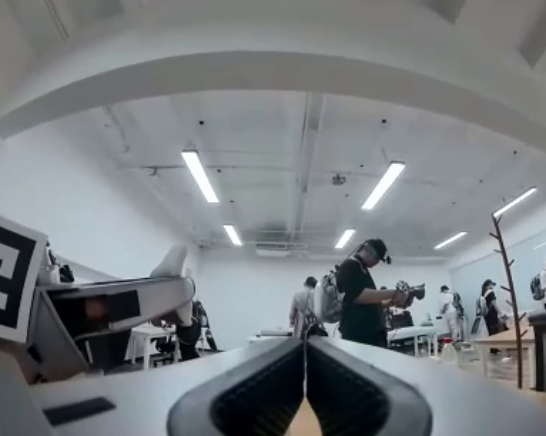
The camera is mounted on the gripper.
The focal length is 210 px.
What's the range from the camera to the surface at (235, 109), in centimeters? 269.0 centimeters
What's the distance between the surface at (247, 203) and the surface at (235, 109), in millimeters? 2381 millimeters
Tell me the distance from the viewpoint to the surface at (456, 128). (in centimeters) 243.2 centimeters
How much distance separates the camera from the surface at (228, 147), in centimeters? 334.6 centimeters
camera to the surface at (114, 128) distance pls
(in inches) 109.9 inches
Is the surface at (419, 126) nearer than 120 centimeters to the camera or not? No
